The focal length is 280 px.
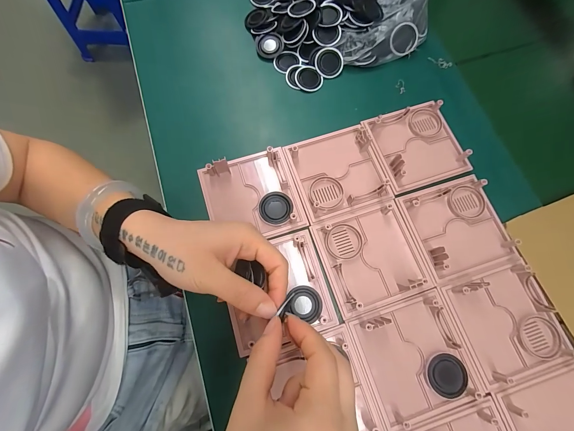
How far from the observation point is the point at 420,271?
307 mm

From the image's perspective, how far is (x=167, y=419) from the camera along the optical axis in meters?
0.375

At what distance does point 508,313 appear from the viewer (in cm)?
29.7

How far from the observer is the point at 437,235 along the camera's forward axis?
0.321 m

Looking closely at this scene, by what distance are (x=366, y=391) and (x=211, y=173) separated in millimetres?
289

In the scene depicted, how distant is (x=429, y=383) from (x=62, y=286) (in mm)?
379

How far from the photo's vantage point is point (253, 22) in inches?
16.07

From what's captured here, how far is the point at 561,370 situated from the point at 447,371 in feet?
0.390

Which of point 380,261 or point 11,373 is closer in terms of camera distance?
point 11,373

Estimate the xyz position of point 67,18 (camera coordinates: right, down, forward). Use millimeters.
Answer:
(-938, -845, 1185)

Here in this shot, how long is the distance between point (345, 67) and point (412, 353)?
0.369 metres

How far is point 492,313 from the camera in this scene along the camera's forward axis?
11.70 inches

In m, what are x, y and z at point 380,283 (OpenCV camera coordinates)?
(0.102, 0.075, 0.303)

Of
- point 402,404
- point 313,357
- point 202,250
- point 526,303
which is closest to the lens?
point 313,357

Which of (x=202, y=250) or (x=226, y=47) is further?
(x=226, y=47)

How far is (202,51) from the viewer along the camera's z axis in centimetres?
41.7

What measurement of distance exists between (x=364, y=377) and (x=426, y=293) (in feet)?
0.362

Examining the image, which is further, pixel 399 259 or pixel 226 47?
pixel 226 47

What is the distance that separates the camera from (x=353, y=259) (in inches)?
12.21

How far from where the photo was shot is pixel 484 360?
0.284 m

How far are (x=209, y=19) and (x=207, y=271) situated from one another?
1.359 feet

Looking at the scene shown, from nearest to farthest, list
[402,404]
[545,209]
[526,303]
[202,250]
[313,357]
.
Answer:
[313,357], [202,250], [402,404], [526,303], [545,209]

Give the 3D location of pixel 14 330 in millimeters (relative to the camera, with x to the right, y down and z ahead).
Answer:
(-179, 75, 181)
